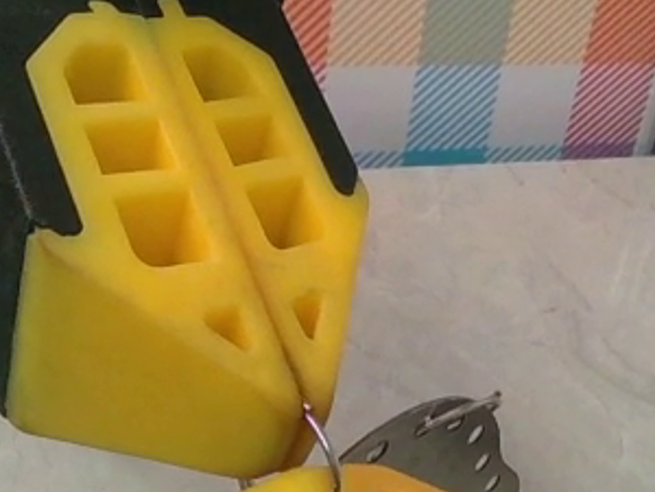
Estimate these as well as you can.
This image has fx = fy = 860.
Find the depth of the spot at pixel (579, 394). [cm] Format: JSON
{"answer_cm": 52.4}
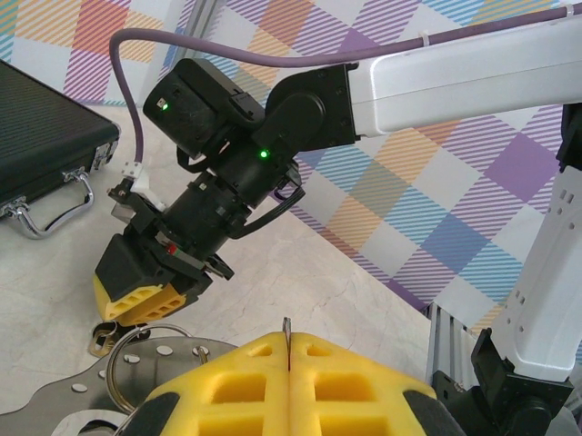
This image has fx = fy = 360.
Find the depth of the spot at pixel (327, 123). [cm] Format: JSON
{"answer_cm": 25.9}
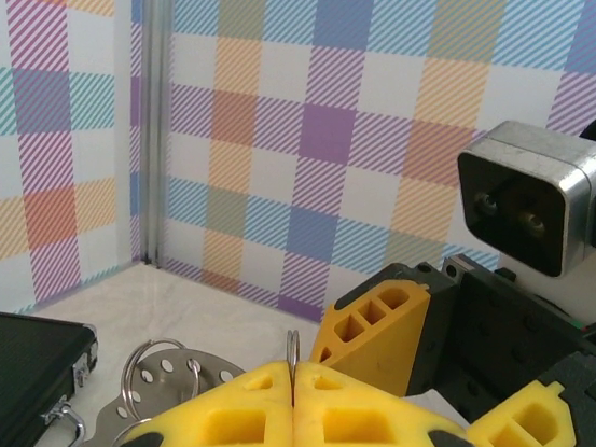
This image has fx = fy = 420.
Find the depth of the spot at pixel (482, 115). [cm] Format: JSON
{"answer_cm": 60.4}
